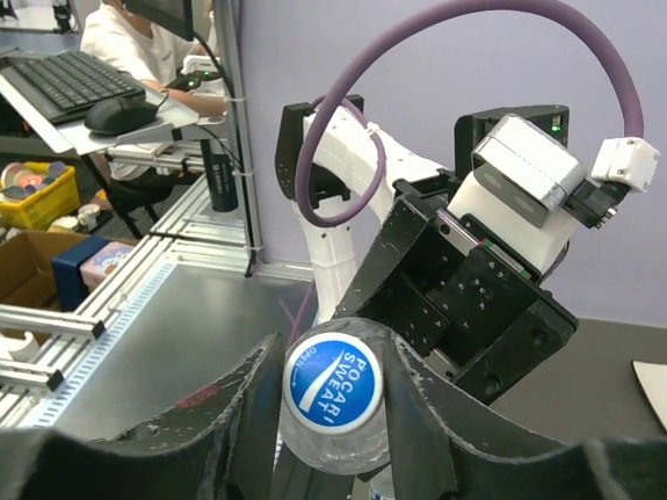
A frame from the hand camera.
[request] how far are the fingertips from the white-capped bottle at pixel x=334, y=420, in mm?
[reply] Approximately 28 mm.
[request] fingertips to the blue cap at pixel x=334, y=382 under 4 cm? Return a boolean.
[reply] True
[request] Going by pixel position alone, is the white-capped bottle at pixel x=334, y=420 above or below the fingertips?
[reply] Below.
